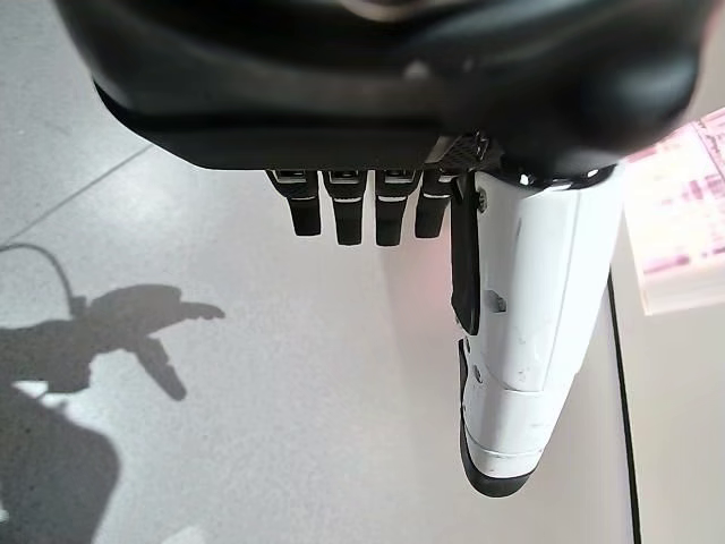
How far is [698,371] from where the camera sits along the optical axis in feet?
4.605

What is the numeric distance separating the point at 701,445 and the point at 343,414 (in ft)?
4.747

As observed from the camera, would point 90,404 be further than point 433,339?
No

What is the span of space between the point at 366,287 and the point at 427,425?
0.344m

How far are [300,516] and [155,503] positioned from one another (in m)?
0.231

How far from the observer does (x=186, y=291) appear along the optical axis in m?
0.579

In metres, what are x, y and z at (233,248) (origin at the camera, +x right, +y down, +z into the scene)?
(-0.243, -0.031, 0.640)

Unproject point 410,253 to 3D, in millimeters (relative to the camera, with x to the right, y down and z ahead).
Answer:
(94, -33, 920)

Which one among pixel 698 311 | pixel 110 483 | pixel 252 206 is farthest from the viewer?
pixel 698 311

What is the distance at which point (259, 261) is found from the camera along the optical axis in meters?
0.664

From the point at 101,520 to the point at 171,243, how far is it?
380 mm

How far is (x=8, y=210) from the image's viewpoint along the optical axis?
0.469m

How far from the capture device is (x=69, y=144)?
528 mm

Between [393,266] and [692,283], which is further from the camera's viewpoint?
[692,283]

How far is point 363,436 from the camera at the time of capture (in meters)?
0.722

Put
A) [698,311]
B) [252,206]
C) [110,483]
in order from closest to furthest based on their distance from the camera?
[110,483] → [252,206] → [698,311]

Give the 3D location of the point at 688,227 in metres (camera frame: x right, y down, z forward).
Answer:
(1.331, -0.165, 1.544)

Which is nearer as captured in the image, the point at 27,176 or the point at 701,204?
the point at 27,176

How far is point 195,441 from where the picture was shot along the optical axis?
1.784ft

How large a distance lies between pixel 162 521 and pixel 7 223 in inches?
17.46

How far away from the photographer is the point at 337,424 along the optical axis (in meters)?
0.691

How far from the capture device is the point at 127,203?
21.91 inches

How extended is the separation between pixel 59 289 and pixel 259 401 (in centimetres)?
32.6
